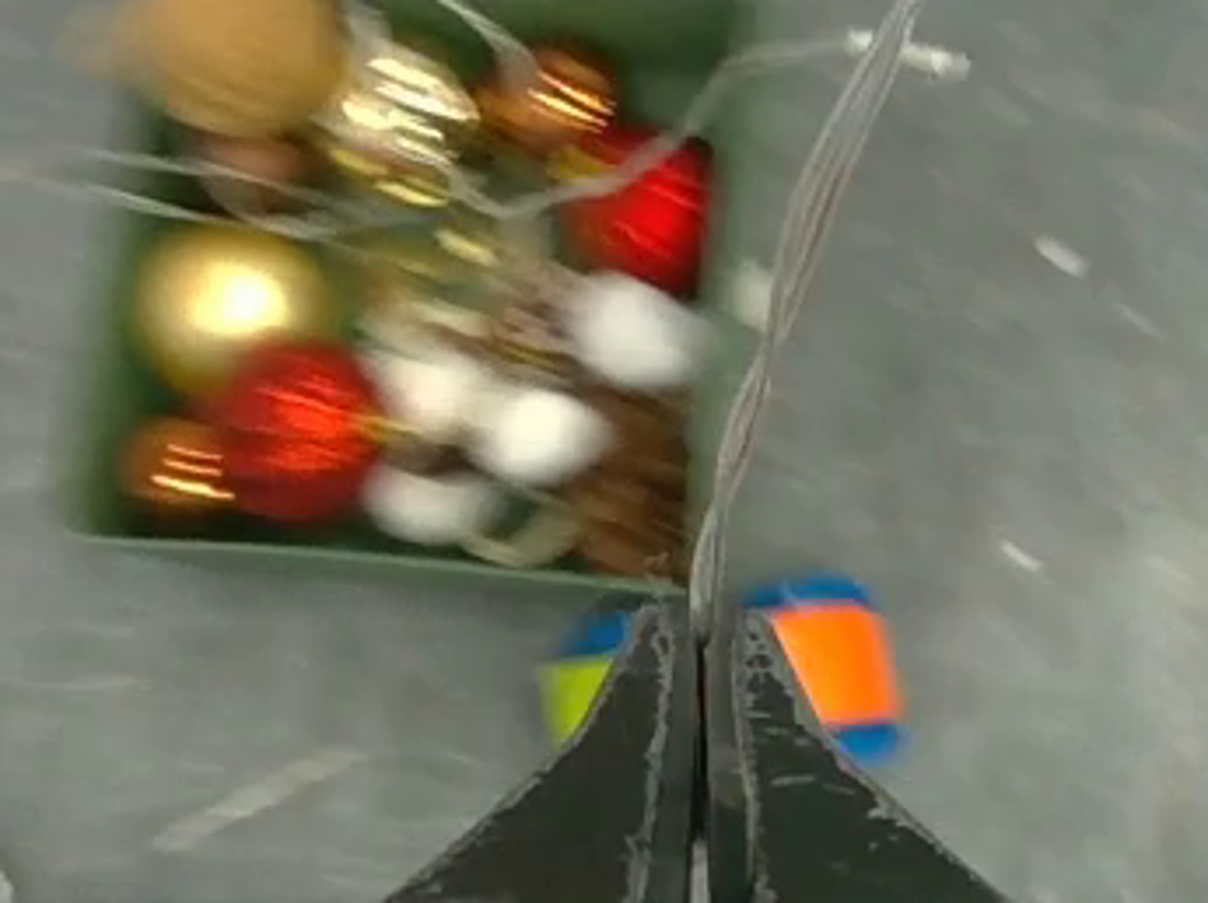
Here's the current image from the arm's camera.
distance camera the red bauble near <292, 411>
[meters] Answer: 0.429
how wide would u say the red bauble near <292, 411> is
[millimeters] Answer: 42
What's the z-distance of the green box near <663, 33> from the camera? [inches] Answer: 19.1
